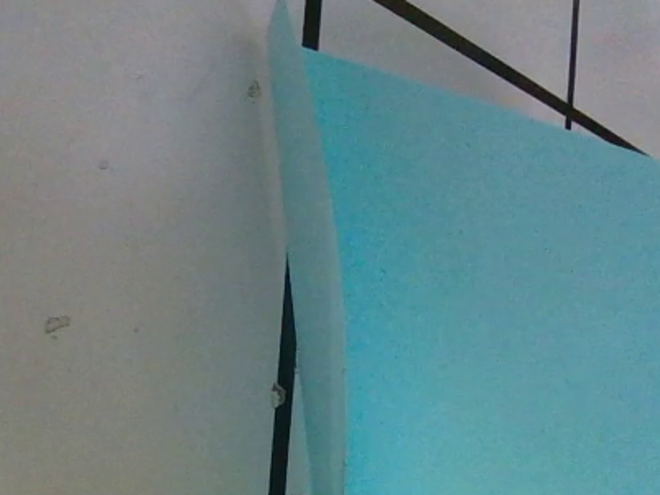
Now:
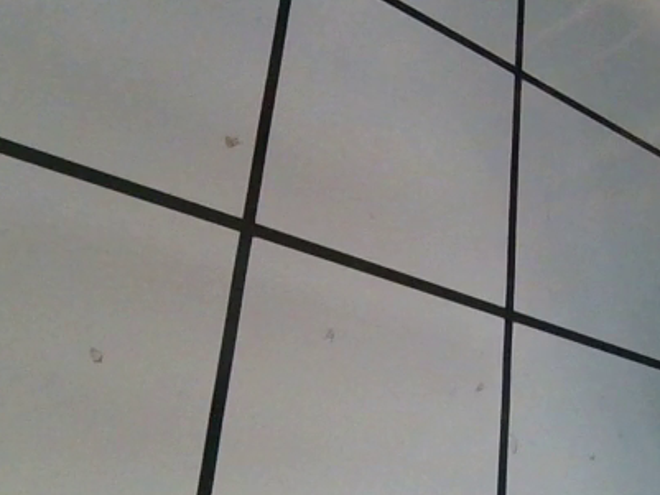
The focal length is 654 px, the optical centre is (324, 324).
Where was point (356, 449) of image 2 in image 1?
out of view
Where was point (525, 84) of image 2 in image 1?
out of view
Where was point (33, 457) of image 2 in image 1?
out of view
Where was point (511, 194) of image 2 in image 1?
out of view
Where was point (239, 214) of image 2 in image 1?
out of view
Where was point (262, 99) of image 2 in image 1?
out of view
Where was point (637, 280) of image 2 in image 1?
out of view
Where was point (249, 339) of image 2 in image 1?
out of view
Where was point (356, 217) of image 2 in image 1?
out of view
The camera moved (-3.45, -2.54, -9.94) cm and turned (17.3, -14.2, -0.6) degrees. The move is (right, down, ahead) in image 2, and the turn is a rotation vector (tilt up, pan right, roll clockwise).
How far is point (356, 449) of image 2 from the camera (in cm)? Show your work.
Same point in image 1: out of view, so can't triangulate
Estimated depth ≈ 18.6 cm
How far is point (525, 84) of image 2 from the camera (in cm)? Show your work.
Same point in image 1: out of view, so can't triangulate
Estimated depth ≈ 25.5 cm
